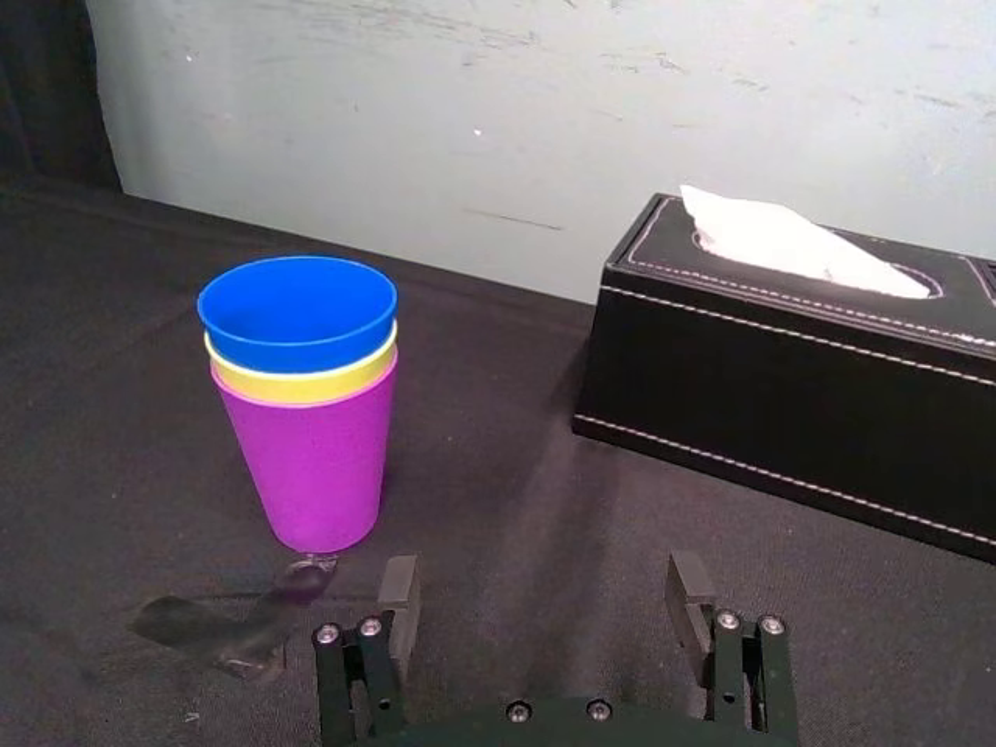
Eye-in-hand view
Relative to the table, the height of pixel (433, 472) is 0.0 centimeters.
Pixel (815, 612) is 0.0 centimeters above the table.
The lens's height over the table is 20.1 centimeters.
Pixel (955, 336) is 9.6 centimeters above the table.
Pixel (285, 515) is 2.3 centimeters above the table.
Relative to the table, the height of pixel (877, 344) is 9.0 centimeters.
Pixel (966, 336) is 9.6 centimeters above the table.
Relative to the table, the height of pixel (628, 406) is 2.6 centimeters.
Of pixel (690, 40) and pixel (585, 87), pixel (585, 87) is lower.
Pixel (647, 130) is 7.6 centimeters above the table.
